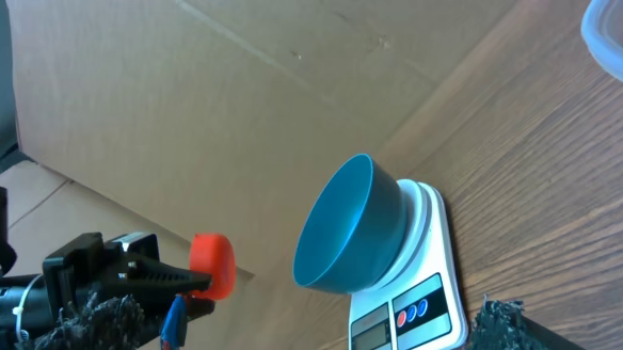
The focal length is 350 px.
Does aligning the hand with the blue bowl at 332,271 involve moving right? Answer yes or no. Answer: yes
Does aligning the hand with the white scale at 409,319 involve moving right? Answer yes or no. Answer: yes
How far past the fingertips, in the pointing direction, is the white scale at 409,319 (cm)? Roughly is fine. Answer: about 17 cm
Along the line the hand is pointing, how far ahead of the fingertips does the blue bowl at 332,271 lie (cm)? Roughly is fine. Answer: about 20 cm
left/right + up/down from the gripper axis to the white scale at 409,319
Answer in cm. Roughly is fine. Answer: right: 9 cm, down: 17 cm
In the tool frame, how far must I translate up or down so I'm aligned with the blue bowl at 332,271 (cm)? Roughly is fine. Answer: down: 14 cm
